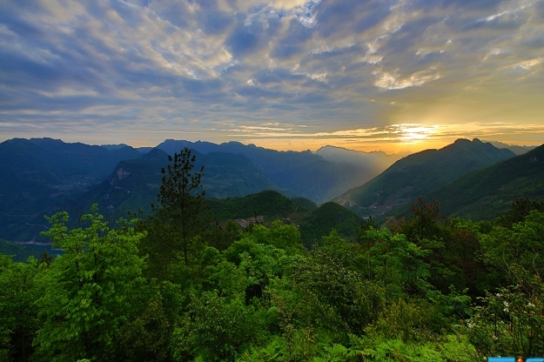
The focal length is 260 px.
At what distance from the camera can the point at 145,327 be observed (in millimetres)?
11560

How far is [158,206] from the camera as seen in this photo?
75.9ft

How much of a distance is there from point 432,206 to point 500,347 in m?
26.0

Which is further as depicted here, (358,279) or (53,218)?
(53,218)

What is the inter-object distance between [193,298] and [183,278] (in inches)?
279

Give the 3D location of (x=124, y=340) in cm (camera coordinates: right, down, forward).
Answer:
(-630, 680, 1099)

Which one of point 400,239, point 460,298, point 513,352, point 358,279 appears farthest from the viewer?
point 400,239

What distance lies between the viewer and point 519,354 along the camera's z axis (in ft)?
18.0

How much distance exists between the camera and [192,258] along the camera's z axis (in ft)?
63.1

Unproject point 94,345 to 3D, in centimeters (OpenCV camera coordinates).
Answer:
(-863, 802, 1253)

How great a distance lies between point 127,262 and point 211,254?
7853 millimetres

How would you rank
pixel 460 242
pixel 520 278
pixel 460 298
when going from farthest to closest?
pixel 460 242, pixel 460 298, pixel 520 278

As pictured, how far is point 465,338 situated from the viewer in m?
6.62

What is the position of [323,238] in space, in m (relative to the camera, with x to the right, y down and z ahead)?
(4.24, 4.93, 22.06)

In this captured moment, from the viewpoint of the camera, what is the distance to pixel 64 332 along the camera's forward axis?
37.1 feet

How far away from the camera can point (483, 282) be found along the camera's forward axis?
61.4 feet

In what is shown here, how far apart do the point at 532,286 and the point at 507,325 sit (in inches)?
48.5

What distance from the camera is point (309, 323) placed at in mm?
8379

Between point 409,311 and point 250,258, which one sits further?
point 250,258

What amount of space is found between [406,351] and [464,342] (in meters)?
1.52

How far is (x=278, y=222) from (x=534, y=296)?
23827mm

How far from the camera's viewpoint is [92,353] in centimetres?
1211

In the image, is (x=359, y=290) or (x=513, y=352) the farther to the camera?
(x=359, y=290)
